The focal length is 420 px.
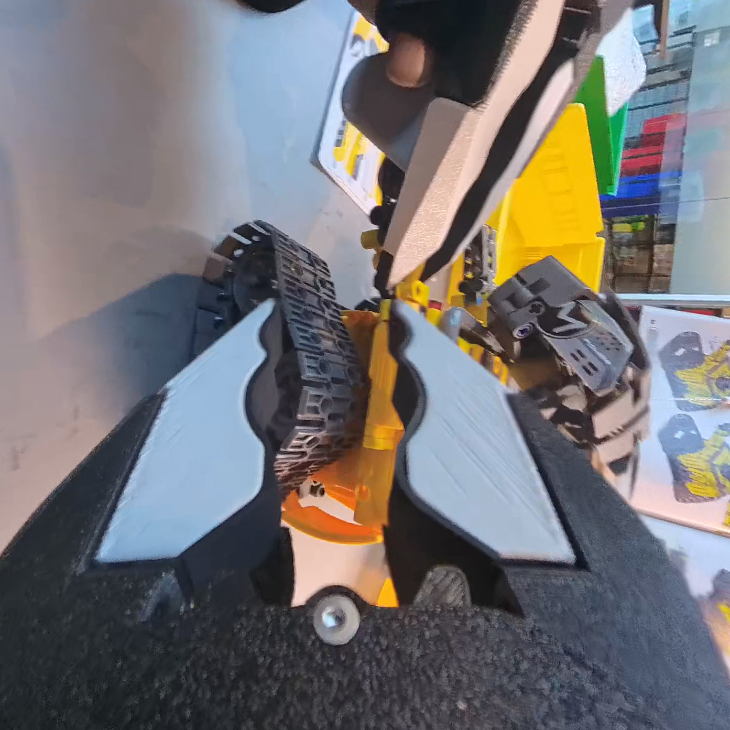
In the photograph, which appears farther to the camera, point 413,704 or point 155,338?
point 155,338

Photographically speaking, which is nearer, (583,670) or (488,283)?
(583,670)

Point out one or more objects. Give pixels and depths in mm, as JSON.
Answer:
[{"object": "open booklet", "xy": [719, 398], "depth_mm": 380}]

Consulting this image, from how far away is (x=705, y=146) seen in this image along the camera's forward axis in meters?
4.030

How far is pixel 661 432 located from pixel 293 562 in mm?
313

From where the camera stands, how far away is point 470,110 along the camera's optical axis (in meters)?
0.117

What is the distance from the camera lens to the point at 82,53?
0.143 metres

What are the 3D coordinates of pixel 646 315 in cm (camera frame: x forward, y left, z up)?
(40.5, -25.8, 4.8)

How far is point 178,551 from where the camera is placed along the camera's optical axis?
0.205 ft

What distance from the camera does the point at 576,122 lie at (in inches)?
16.58

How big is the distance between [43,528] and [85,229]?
0.129 metres

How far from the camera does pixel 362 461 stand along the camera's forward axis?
168mm

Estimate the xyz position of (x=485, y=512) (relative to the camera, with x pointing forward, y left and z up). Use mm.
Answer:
(71, -19, -24)

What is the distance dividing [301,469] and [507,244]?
1.681ft

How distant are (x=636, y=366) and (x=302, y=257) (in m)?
0.137

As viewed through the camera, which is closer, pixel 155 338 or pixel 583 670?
pixel 583 670

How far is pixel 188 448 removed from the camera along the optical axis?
0.257ft

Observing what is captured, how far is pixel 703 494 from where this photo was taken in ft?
1.168
